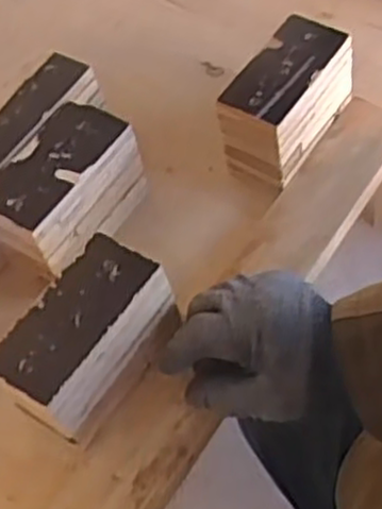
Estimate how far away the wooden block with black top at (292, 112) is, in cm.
67.4
